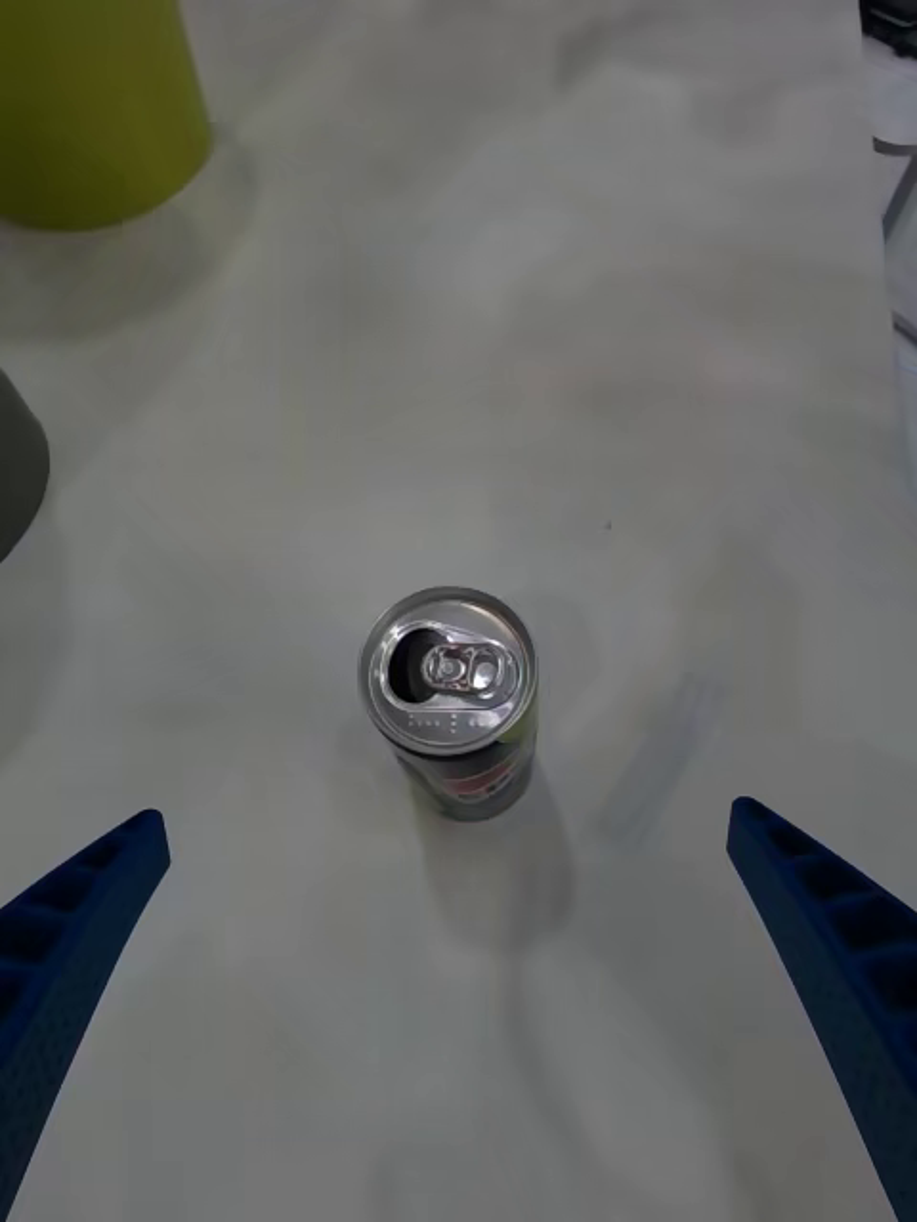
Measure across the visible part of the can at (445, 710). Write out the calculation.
True span ≈ 4.9 cm
Endpoints: (394, 747), (534, 647)
Apparent span = sqrt((534 - 394)^2 + (747 - 647)^2) = 172 px
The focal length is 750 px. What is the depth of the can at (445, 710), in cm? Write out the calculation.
Depth = focal length * true span / apparent span = 750 * 4.9 / 172 = 21.4 cm
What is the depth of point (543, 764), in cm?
30.7
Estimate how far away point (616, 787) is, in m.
0.301
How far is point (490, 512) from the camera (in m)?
0.362
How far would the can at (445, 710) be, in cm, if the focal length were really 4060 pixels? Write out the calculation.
Depth = focal length * true span / apparent span = 4060 * 4.9 / 172 = 115.7 cm
